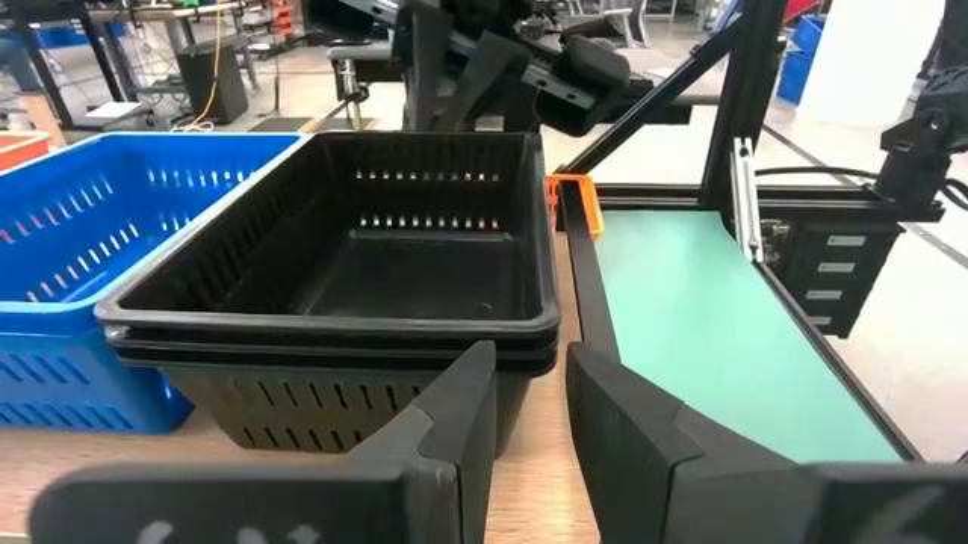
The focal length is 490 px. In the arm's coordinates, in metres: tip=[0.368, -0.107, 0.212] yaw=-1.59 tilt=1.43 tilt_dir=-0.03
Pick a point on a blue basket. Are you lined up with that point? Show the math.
Blue basket: pixel (99, 201)
Where the gripper would land if lowered straight down: (514, 535)
Gap right in the image: about -0.207 m
Gap up in the image: about 0.146 m
Image right, in the arm's axes = (cos(yaw), sin(yaw)) = (cos(-1.59), sin(-1.59)) = (-0.019, -1.000)
Image up, in the arm's axes = (-sin(yaw), cos(yaw)) = (1.000, -0.019)
Move = gap right * image right + gap up * image up = -0.207 * (-0.019, -1.000) + 0.146 * (1.000, -0.019) = (0.150, 0.204) m
Goal = tip + move = (0.368, -0.107) + (0.150, 0.204) = (0.518, 0.097) m
Distance to move = sqrt(0.150^2 + 0.204^2) = 0.253 m
Lined up (within 0.02 m)? 0.253 >= 0.02, so no
